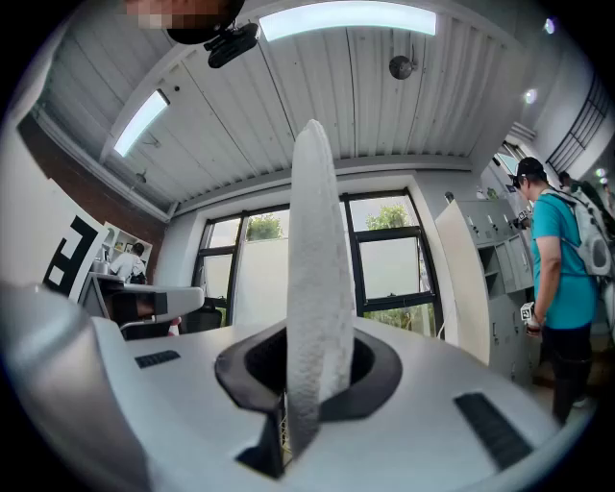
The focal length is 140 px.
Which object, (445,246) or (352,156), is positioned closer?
(445,246)

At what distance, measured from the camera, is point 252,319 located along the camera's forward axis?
5.611 feet

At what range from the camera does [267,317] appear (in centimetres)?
167.8

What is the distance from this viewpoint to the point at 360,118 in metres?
1.256

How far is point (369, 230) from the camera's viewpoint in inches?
71.99

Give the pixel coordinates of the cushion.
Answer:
(312,288)

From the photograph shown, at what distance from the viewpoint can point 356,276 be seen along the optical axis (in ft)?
5.025

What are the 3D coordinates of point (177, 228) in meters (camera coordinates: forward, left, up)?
(2.258, 2.644, 0.267)

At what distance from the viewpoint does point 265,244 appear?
6.724 feet

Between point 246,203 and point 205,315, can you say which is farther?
point 246,203

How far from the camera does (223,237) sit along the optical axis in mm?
2352

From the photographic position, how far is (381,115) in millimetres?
1189

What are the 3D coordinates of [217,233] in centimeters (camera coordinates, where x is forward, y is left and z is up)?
(243.0, 174.4, 14.4)

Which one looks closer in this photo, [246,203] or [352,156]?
[352,156]

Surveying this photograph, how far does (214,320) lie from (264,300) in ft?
2.150

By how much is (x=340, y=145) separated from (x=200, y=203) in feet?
8.135

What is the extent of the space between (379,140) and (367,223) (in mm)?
1080

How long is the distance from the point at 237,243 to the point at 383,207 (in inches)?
87.32
